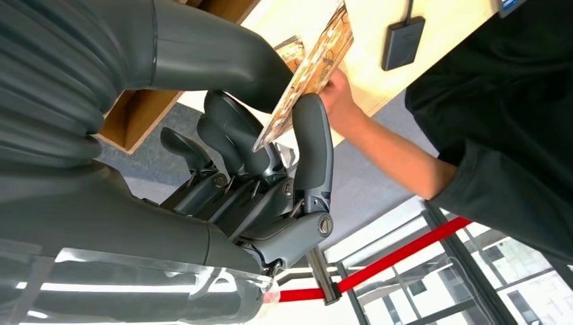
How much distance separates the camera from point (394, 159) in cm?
54.5

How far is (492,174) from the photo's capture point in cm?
54.8

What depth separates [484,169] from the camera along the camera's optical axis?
55.0 centimetres

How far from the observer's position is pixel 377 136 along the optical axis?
52.5 centimetres

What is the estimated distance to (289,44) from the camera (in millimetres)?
472

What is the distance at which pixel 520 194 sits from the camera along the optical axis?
21.26 inches

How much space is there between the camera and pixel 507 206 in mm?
545

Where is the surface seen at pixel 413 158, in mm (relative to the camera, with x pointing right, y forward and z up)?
(231, 551, 7)

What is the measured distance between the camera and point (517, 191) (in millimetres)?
541

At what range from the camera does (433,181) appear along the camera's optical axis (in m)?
0.57
